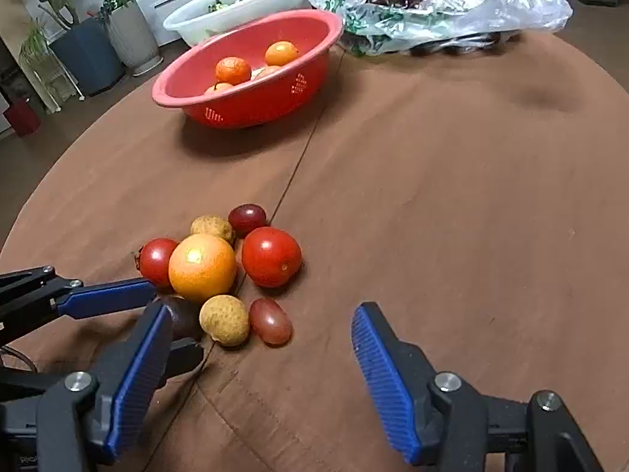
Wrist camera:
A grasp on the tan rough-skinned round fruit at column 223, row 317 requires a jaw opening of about 1.0in.
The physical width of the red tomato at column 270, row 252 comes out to 1.3in.
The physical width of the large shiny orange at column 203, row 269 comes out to 1.5in.
